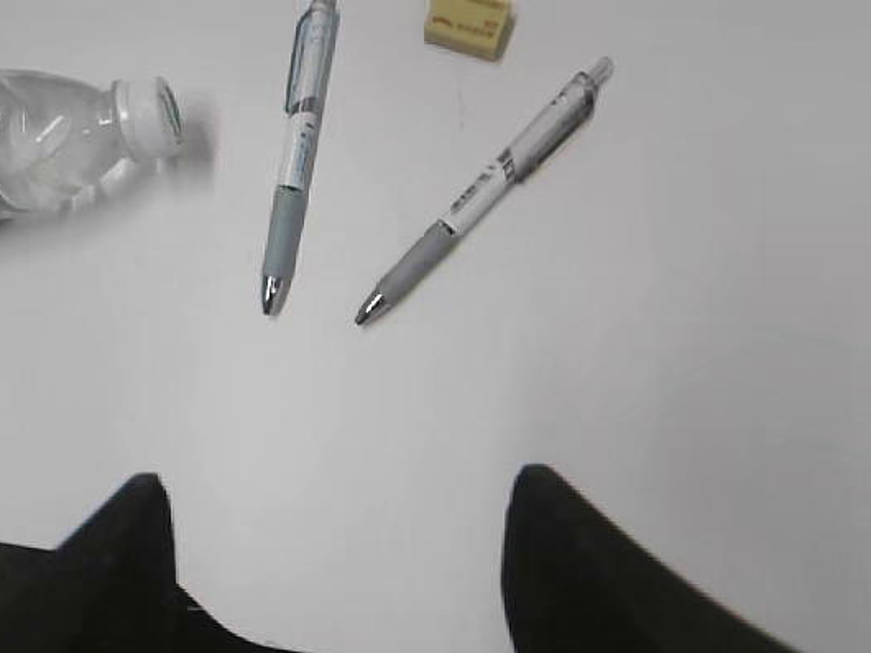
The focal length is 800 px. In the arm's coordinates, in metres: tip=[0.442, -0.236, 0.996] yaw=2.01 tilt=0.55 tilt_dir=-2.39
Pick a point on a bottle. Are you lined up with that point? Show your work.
Bottle: at (2, 142)
Going straight down, the gripper lands at: (426, 471)
Error right in the image ≈ -0.162 m
Error up in the image ≈ 0.131 m
Image right, in the arm's axes = (cos(yaw), sin(yaw)) = (cos(2.01), sin(2.01)) = (-0.425, 0.905)
Image up, in the arm's axes = (-sin(yaw), cos(yaw)) = (-0.905, -0.425)
Move = error right × image right + error up × image up = -0.162 × (-0.425, 0.905) + 0.131 × (-0.905, -0.425) = (-0.050, -0.202) m
Goal = tip + move = (0.442, -0.236) + (-0.050, -0.202) = (0.392, -0.438) m
Distance to move = √((-0.050)² + (-0.202)²) = 0.208 m
Lined up (within 0.02 m)? 0.208 ≥ 0.02, so no
